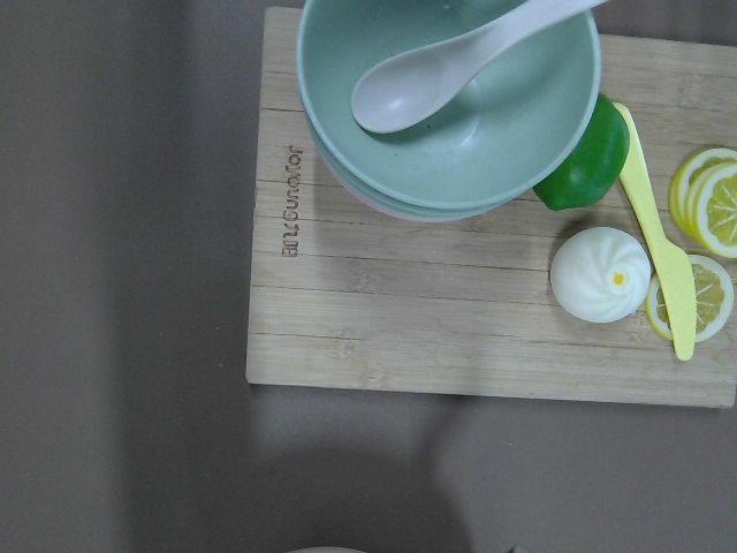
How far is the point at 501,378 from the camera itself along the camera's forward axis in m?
0.350

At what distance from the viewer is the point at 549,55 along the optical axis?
0.260 meters

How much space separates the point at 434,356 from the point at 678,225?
0.180m

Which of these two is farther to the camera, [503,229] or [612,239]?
[503,229]

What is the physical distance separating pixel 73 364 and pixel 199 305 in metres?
0.093

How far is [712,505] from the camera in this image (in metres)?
0.377

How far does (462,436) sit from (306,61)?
0.261 m

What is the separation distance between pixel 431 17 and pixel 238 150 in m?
0.147

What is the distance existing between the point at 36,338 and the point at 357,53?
10.91 inches

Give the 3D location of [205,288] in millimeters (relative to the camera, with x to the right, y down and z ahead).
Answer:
(-109, 9, 354)

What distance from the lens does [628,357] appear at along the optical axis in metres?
0.352

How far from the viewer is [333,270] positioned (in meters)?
0.340

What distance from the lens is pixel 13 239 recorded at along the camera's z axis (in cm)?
34.7

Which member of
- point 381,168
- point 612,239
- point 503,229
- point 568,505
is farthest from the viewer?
point 568,505

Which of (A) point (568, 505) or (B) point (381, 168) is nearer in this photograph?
(B) point (381, 168)

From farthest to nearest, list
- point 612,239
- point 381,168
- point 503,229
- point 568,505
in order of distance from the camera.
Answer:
point 568,505 → point 503,229 → point 612,239 → point 381,168

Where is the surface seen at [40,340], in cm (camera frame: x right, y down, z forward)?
(-21.8, 4.4, 35.2)

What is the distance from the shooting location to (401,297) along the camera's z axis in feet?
1.126

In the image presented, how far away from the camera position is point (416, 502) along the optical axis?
369 millimetres

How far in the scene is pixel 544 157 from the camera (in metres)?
0.240

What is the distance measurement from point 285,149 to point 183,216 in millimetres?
81

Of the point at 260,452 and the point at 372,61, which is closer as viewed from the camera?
the point at 372,61

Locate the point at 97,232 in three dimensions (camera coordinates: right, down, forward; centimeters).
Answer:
(-17.9, -2.8, 34.9)
